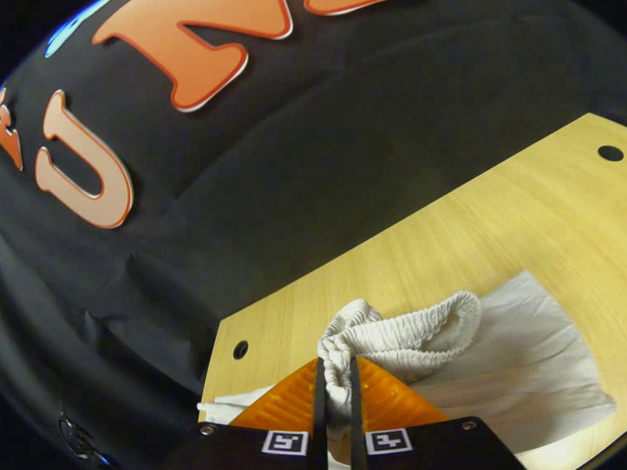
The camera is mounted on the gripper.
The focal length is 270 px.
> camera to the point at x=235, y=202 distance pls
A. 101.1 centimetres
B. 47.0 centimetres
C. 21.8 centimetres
B
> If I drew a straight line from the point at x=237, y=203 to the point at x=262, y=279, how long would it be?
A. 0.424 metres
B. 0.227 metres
B
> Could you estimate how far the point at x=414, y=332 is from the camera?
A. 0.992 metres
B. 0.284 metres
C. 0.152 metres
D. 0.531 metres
C
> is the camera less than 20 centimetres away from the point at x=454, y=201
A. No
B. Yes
A
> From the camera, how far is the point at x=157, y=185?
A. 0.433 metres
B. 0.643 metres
A
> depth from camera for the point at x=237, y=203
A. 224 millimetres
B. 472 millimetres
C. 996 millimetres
B
